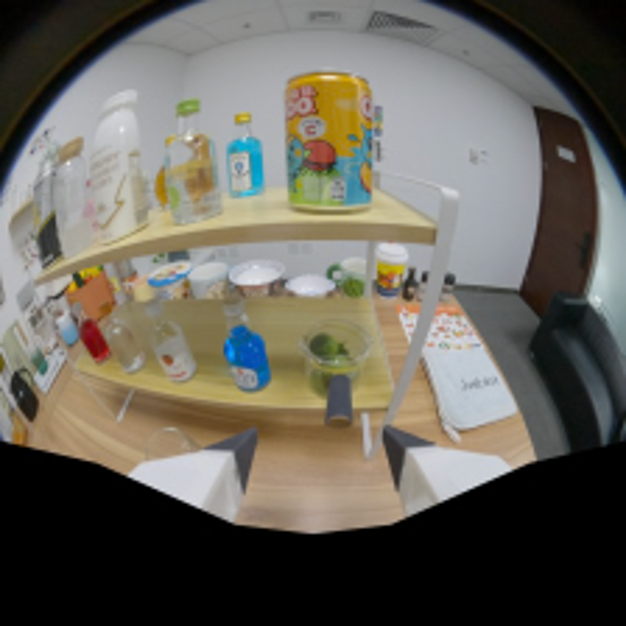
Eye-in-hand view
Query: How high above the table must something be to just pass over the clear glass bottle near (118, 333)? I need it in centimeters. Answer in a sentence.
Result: Its top is 23.2 cm up.
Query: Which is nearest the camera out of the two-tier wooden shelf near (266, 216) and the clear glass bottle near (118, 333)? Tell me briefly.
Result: the two-tier wooden shelf
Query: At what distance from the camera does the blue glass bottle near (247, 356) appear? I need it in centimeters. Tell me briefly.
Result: Around 20.9 cm.
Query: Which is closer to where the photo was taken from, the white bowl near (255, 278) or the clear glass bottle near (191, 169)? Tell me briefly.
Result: The clear glass bottle, it seems.
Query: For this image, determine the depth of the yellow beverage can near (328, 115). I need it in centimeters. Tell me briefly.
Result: Around 9.6 cm.
